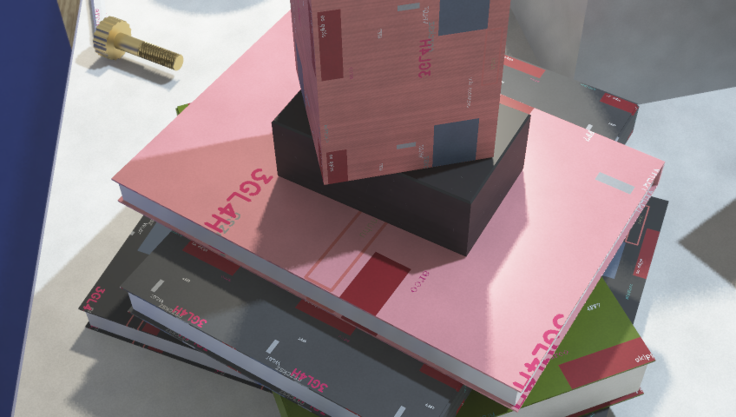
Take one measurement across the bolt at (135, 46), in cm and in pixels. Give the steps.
Real span ≈ 5.4 cm
Opposite edges: (95, 31), (181, 64)
Span in the image = √((181 - 95)² + (64 - 31)²) = 92 px
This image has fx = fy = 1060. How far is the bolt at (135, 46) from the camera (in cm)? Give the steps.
Depth = focal length · real span / span in the image = 1060 · 5.4 / 92 = 62.2 cm
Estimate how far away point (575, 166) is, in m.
0.461
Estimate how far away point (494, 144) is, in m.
0.412
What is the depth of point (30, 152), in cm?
125.0
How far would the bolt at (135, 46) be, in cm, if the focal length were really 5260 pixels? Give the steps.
Depth = focal length · real span / span in the image = 5260 · 5.4 / 92 = 308.7 cm
